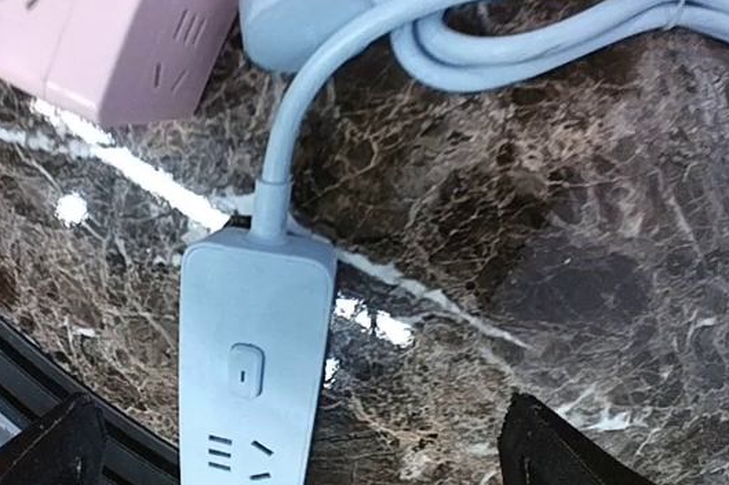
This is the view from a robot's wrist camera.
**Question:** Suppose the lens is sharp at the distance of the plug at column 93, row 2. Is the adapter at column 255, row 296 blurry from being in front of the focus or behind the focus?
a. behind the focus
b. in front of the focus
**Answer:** a

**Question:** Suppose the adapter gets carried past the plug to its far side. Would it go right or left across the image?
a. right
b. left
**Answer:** b

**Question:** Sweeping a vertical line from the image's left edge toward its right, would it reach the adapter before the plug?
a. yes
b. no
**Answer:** b

